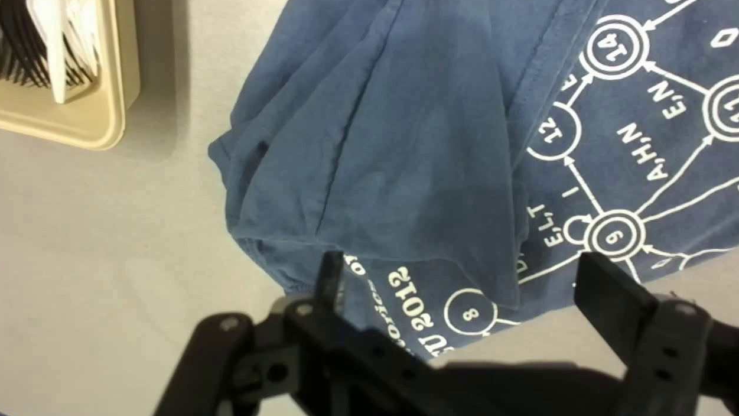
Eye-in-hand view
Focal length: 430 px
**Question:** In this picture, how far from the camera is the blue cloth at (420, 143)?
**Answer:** 22.6 centimetres.

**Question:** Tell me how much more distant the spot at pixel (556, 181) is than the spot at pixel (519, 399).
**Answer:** 12.5 centimetres.

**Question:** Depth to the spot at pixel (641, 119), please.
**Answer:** 19.7 centimetres.

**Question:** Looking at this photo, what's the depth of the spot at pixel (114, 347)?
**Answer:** 42.9 centimetres.

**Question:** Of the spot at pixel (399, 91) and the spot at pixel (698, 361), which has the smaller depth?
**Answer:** The spot at pixel (698, 361).

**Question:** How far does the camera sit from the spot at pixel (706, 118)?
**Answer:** 19.1 centimetres.

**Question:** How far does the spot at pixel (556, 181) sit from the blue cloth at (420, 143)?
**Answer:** 7.0 centimetres.

